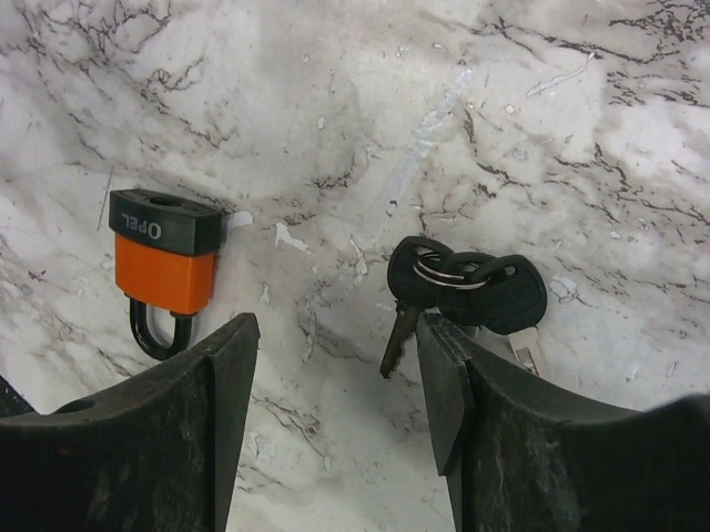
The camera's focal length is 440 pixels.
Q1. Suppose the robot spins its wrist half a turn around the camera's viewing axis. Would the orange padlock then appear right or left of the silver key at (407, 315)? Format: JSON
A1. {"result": "right"}

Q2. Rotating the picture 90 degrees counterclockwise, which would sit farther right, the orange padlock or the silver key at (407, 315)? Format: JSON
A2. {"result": "the silver key"}

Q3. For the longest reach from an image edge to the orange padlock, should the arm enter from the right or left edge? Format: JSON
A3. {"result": "right"}

